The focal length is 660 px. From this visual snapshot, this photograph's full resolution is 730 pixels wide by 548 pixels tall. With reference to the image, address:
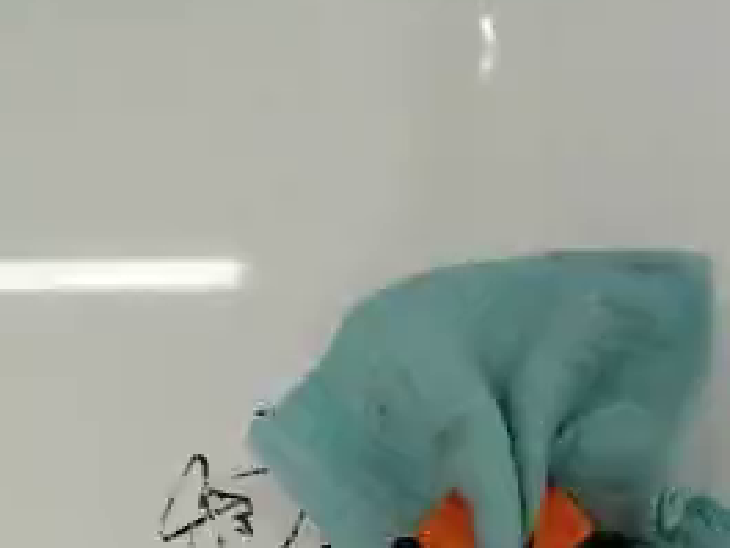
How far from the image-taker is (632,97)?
0.252m

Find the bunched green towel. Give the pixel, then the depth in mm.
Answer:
(544, 353), 149 mm

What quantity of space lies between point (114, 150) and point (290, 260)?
0.298 ft

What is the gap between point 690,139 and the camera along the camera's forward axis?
24.0 centimetres

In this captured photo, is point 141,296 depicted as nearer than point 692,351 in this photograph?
No

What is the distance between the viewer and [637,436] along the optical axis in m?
0.146

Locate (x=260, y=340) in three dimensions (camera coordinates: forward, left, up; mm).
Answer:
(249, 37, -25)

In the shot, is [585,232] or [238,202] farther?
[238,202]

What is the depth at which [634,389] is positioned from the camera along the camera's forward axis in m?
0.150

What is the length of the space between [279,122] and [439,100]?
0.208 feet

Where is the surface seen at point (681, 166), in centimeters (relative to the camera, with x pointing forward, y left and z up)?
(23.6, -11.5, 4.0)

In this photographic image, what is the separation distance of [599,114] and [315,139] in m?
0.109

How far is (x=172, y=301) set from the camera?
0.866ft

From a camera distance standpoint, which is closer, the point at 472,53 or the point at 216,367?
the point at 216,367

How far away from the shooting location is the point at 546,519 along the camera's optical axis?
0.126m

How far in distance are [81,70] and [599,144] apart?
0.215 metres

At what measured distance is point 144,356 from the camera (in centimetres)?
25.7

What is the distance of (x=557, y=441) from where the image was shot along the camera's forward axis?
0.145 metres
